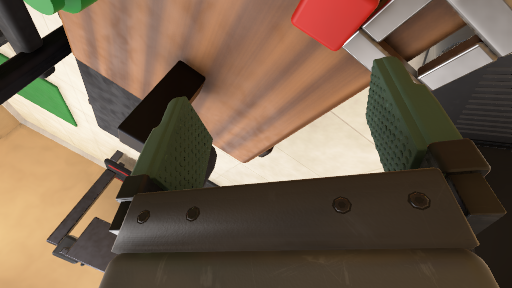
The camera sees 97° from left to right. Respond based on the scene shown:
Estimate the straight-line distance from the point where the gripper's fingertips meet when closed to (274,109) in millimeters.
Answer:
200

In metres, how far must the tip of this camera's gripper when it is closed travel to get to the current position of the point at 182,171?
0.062

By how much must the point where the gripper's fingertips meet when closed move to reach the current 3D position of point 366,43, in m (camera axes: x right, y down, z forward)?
(0.080, -0.063, 0.063)

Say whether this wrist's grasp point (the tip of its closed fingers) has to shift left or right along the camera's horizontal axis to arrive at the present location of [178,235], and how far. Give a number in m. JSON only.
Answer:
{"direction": "left", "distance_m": 0.035}

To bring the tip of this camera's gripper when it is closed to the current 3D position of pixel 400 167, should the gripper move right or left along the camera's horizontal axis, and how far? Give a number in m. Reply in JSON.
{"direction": "right", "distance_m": 0.043}

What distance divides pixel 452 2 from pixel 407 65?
5.6cm

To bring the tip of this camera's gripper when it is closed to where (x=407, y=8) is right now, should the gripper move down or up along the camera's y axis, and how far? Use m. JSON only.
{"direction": "up", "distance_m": 0.075}

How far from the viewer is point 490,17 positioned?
150 millimetres

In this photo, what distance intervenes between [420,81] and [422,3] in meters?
0.068

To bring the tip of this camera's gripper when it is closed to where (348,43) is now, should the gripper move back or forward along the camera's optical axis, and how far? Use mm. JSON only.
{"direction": "forward", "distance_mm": 69}

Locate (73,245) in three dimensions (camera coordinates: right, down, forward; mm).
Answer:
(-2427, 1350, 3054)

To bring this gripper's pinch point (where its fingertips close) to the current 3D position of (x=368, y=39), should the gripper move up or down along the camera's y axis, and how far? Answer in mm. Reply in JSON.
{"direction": "up", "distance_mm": 65}

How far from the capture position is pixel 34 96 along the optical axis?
297.2 centimetres

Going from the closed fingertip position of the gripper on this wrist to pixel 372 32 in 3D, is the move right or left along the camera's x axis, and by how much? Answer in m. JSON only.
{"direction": "right", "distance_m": 0.081}

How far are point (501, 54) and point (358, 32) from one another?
9.8 centimetres

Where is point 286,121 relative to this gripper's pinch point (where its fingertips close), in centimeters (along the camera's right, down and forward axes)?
(3.3, -1.2, 20.8)

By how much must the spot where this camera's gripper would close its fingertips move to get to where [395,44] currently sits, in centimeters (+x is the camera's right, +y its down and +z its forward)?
(10.8, -6.5, 6.9)

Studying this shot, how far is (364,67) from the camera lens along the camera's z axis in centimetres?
22.6

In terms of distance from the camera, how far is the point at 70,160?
4.656m

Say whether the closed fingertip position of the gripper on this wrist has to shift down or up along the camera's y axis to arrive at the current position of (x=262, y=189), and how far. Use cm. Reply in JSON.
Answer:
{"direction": "down", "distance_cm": 3.5}
